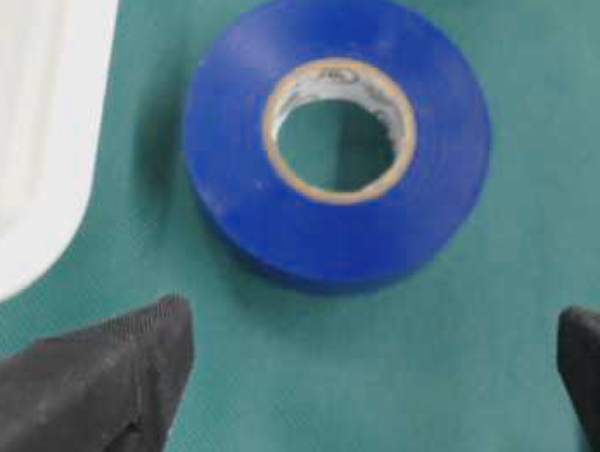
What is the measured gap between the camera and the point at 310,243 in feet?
0.85

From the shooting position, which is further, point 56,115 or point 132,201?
point 132,201

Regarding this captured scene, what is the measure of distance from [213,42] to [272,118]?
0.02 m

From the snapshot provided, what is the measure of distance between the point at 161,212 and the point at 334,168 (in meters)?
0.04

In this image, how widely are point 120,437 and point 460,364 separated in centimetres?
14.4

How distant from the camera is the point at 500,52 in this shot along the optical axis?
0.29m

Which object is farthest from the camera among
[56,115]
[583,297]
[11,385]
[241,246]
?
[583,297]

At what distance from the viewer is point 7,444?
0.336 feet

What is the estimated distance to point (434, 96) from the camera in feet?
0.89

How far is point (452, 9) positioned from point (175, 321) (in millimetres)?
169

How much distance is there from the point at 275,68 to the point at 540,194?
7.6 centimetres

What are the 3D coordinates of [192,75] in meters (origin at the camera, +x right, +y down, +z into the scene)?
(-0.027, -0.038, 0.287)

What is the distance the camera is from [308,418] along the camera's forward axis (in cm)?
26.5

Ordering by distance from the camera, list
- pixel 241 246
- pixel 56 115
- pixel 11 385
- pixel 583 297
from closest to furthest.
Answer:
pixel 11 385
pixel 56 115
pixel 241 246
pixel 583 297

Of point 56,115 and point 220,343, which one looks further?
point 220,343

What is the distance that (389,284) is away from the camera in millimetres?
272

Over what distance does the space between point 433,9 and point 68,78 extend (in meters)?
0.11

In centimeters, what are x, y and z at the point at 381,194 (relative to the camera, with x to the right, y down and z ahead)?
(1.9, -0.7, 26.4)

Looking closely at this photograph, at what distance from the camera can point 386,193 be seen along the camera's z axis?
0.26m

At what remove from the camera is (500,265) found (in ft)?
0.92

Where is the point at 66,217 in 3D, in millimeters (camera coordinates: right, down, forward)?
(-49, -2, 236)

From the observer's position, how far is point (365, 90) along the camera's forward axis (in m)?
0.28

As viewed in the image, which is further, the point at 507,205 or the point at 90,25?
the point at 507,205
